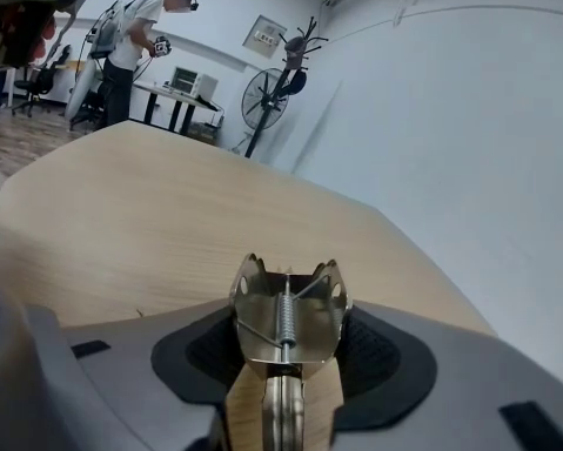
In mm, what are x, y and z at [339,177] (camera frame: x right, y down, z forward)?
(380, -313, 1106)

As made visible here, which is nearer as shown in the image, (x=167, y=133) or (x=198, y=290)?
(x=198, y=290)

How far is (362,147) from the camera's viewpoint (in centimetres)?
95.4

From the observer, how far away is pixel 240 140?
2.807 m

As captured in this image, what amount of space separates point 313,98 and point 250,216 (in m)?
1.976

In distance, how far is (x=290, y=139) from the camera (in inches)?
74.88

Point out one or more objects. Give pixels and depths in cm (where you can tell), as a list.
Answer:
- clip (287, 307)
- fan (266, 93): 179.1 cm
- person (139, 34)

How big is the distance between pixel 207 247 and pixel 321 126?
5.129ft

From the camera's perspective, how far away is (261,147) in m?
2.835

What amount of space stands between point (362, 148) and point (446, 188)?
22.16 inches

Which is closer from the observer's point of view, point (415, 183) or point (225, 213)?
point (225, 213)

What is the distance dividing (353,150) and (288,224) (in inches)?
38.29

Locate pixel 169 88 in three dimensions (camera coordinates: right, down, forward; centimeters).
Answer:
(-110.7, -128.9, 128.2)

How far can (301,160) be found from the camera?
62.97 inches

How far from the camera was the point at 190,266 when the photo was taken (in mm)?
154

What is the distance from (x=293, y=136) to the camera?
6.120ft

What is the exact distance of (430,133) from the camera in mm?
582

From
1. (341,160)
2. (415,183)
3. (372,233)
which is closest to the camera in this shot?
(372,233)
